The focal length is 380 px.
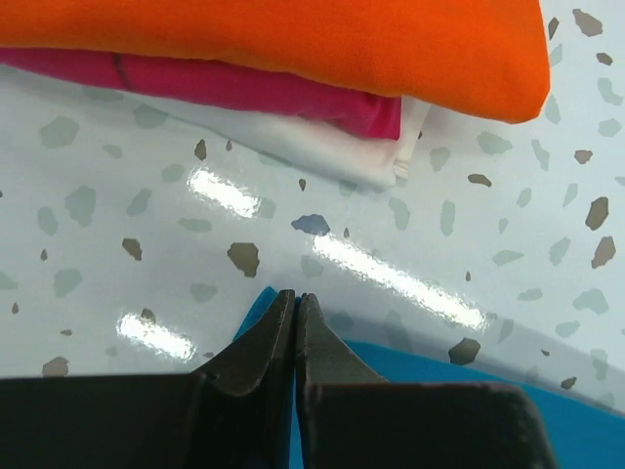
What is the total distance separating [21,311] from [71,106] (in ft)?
0.34

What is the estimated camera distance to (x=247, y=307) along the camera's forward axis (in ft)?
0.65

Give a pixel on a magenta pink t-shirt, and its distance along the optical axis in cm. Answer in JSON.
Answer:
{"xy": [243, 89], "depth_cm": 14.4}

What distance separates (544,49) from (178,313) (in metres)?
0.20

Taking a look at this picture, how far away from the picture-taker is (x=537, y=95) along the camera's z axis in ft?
0.50

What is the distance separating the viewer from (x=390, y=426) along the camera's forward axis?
0.102 feet

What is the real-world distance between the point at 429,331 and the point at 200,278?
0.12 meters

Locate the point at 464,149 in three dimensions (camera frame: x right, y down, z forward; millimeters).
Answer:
(80, -49, 209)

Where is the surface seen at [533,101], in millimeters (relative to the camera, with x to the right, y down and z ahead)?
(87, -55, 153)

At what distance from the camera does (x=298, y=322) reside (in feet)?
0.36

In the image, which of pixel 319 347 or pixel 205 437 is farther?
pixel 319 347

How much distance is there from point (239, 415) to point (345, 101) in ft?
0.43

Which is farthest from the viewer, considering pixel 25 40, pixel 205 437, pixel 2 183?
pixel 2 183

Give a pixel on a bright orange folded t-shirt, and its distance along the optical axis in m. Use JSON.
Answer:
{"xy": [292, 38], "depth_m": 0.117}

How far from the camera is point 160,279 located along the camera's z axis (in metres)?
0.19

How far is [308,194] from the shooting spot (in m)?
0.20

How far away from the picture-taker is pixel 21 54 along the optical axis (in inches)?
5.18

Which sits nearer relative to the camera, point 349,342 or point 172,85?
point 172,85

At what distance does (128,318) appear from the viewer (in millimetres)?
190
